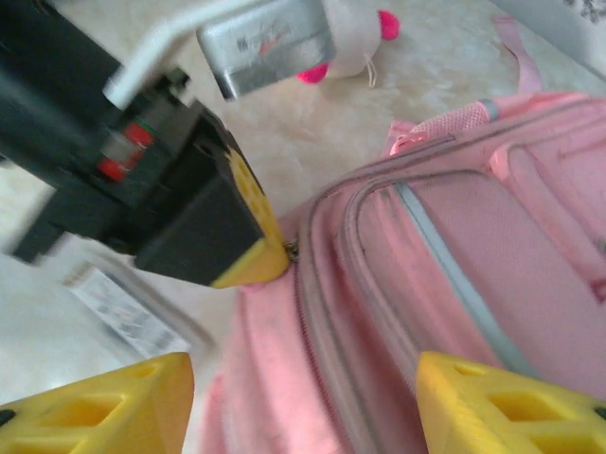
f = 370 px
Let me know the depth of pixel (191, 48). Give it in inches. 17.0 inches or so.
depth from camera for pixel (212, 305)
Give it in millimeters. 295 millimeters or so.
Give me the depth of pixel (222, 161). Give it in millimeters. 151 millimeters, roughly.
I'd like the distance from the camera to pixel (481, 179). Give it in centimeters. Maybe 26.1 centimeters.
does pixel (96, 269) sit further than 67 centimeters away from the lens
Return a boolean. False
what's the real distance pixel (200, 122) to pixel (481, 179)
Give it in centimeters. They're about 19.9 centimeters apart.
